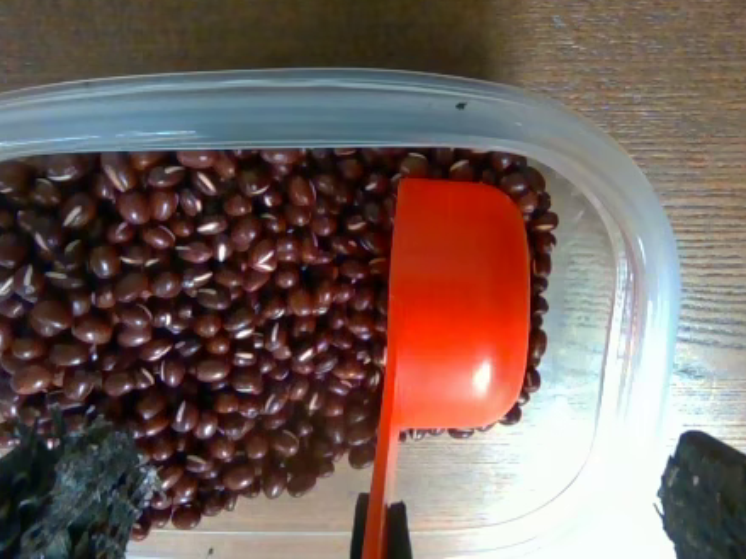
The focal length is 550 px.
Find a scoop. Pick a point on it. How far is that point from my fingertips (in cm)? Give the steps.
Where the fingertips would meet: at (408, 454), depth ≈ 9.5 cm
Scoop: at (457, 271), depth ≈ 10.9 cm
Forward = object depth − fingertip depth = 10.9 − 9.5 = 1.4 cm
Right of the fingertips ≈ 1.0 cm
Down from the fingertips ≈ -3.1 cm
Total distance = √(forward² + right² + down²) = √(1.4² + 1.0² + (-3.1)²) = 3.5 cm
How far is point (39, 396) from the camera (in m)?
0.123
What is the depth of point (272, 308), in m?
0.127
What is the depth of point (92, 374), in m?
0.121
